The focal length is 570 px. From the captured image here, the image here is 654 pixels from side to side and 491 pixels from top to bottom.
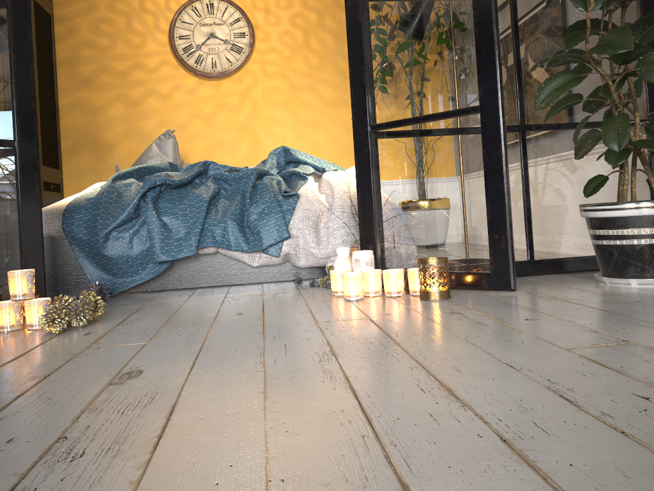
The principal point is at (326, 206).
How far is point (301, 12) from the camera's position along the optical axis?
16.5 feet

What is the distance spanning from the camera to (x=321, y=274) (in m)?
2.83

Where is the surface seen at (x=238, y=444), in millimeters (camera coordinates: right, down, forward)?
(-124, 333, 792)

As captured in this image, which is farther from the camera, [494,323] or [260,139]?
[260,139]

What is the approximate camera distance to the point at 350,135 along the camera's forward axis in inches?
199

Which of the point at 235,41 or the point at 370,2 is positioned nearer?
the point at 370,2

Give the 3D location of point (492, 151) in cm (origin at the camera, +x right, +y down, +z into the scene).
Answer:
(58, -19, 199)

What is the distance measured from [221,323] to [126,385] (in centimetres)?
62

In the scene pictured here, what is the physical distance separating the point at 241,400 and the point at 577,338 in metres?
0.77

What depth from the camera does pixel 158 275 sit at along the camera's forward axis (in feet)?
8.96

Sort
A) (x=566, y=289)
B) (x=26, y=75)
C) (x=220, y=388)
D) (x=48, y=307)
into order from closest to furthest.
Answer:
(x=220, y=388)
(x=48, y=307)
(x=566, y=289)
(x=26, y=75)

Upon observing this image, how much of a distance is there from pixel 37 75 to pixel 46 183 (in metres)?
0.82

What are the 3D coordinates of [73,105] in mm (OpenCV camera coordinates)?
(-2143, -854, 4782)

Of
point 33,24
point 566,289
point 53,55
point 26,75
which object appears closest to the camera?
point 566,289

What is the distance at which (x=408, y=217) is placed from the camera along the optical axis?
222 cm

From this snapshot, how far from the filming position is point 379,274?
2.09m

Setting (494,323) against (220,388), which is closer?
(220,388)

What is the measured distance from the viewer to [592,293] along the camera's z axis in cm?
188

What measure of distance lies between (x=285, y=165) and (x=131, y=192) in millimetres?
916

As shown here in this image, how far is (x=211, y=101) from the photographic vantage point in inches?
194

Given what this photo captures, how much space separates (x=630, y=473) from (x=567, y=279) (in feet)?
5.65

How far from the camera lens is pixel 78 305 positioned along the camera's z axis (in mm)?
1818

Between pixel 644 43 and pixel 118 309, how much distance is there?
231 centimetres
